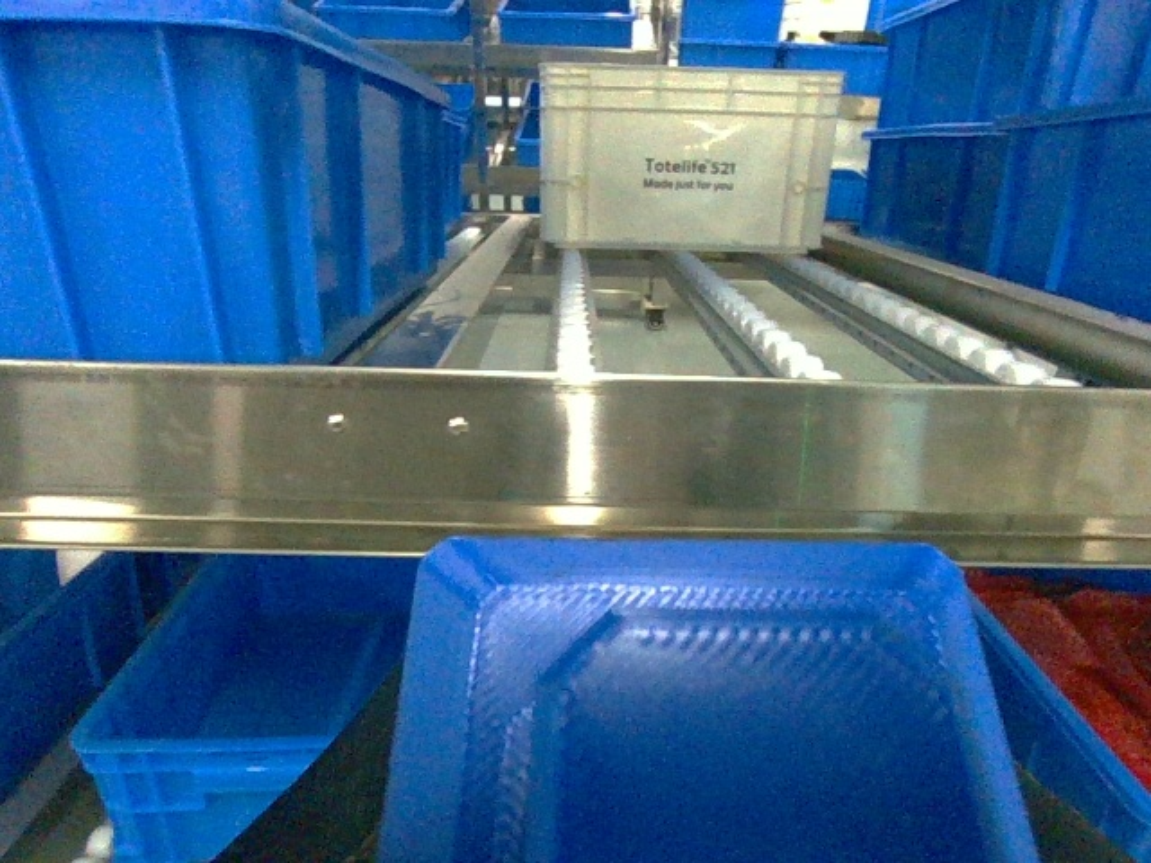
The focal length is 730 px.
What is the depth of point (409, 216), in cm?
60.9
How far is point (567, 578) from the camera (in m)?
0.077
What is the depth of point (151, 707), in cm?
72.0
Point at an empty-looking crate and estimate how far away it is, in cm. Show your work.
Pixel: (545, 750)
Edges: (401, 701), (993, 701)
Size in the image = 993 - 401 = 592 px
True size ~ 5.3 cm
Depth = focal length * true size / size in the image = 730 * 5.3 / 592 = 6.5 cm
